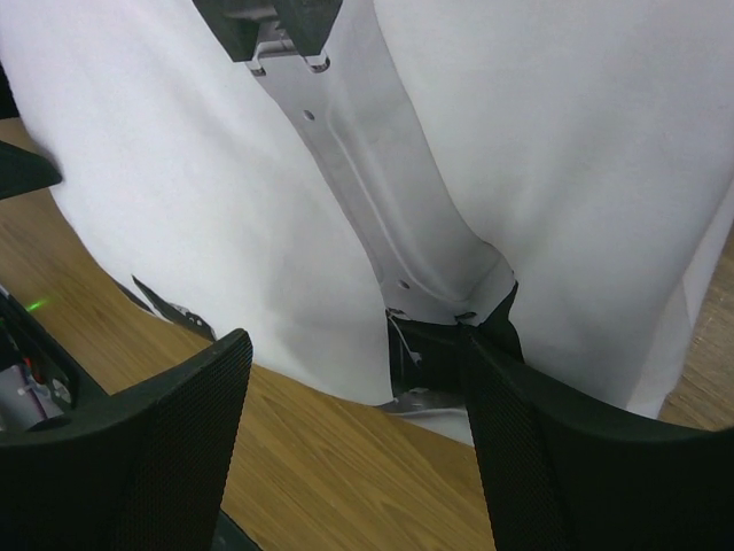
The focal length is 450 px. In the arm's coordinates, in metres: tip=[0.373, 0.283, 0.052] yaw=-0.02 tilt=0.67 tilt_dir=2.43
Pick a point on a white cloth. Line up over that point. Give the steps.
White cloth: at (577, 121)
Going straight down, the gripper lands at: (358, 331)
Offset right in the picture ≈ 0.057 m
Offset up in the picture ≈ 0.071 m
Picture right, in the arm's axes = (cos(yaw), sin(yaw)) = (cos(-0.02), sin(-0.02)) = (1.000, -0.020)
Picture up, in the arm's axes = (-sin(yaw), cos(yaw)) = (0.020, 1.000)
Move = offset right × picture right + offset up × picture up = 0.057 × (1.000, -0.020) + 0.071 × (0.020, 1.000) = (0.058, 0.070) m
New position = tip + move = (0.373, 0.283) + (0.058, 0.070) = (0.431, 0.353) m
Length of the move = √(0.058² + 0.070²) = 0.091 m
Lined up before moving (within 0.02 m)? 0.091 ≥ 0.02, so no
